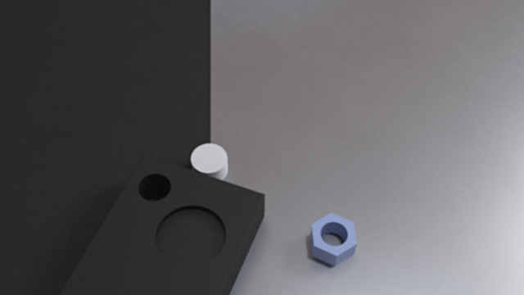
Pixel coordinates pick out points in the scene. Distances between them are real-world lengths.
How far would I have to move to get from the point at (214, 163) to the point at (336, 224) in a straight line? 0.110 m
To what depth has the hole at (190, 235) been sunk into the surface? 0.005 m
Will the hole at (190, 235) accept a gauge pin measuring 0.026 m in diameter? Yes
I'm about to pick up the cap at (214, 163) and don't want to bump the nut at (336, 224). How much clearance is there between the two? 0.087 m
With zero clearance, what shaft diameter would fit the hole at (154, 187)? 0.025 m
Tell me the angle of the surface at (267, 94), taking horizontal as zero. 0 degrees
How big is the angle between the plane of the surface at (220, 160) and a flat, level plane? 1 degree
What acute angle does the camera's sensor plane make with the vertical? 53 degrees
